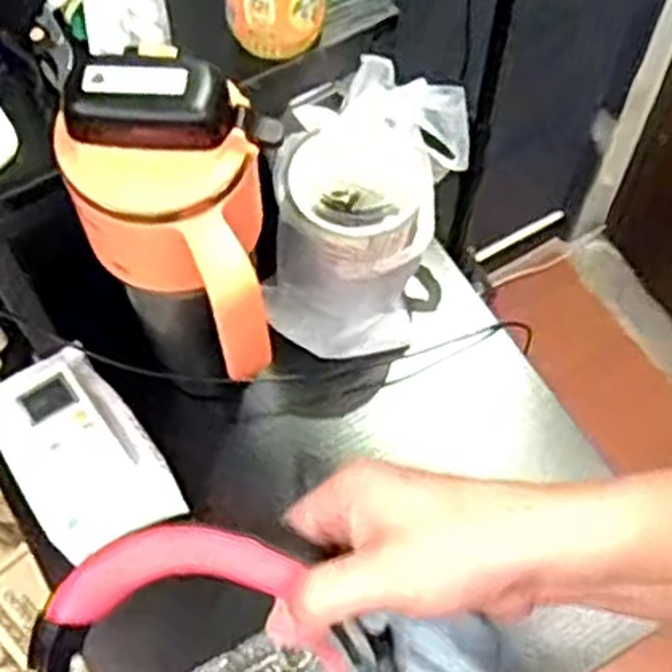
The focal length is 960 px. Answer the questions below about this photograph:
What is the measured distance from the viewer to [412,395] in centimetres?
71.1

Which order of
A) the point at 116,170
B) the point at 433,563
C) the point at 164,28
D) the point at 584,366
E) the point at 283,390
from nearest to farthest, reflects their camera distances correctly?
the point at 433,563 → the point at 116,170 → the point at 164,28 → the point at 283,390 → the point at 584,366

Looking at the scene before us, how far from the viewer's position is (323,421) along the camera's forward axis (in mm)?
700

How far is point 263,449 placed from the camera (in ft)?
2.24

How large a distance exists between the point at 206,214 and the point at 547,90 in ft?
3.64

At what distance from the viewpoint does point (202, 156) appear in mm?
498

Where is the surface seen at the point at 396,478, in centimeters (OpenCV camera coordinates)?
(2.5, 5.9, 39.0)

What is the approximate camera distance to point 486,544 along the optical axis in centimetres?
36.1

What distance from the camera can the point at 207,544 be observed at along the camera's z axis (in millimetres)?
392

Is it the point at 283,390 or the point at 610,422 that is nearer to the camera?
the point at 283,390

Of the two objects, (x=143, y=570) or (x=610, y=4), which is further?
(x=610, y=4)

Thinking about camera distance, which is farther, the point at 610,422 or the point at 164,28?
the point at 610,422

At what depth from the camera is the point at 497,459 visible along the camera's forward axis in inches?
27.97

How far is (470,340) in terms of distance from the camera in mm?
722

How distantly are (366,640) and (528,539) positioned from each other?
77mm

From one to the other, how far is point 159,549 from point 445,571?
12.3 cm

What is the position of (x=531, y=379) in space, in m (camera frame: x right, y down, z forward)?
(0.148, 0.033, 0.719)

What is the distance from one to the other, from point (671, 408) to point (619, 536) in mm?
1598

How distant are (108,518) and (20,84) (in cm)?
26.6

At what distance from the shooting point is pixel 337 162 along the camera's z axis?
26.56 inches

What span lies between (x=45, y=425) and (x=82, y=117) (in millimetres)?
244

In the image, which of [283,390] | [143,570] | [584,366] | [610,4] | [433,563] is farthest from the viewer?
[584,366]

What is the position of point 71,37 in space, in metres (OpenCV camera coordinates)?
(-0.159, -0.178, 0.606)
